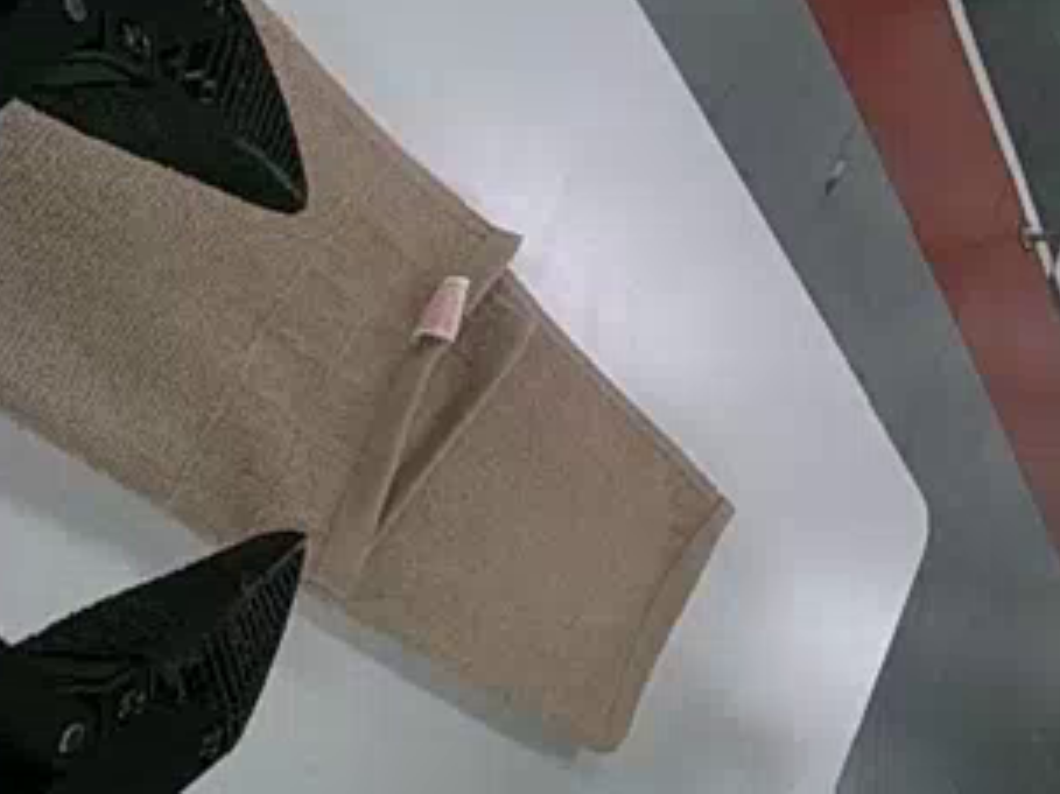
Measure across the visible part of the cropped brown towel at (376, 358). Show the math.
Actual size: about 17.0 cm
Endpoints: (211, 534), (496, 231)
Size in the image = sqrt((496 - 211)^2 + (534 - 231)^2) = 416 px
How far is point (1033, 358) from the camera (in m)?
3.110
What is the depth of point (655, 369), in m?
0.452
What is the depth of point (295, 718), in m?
0.313
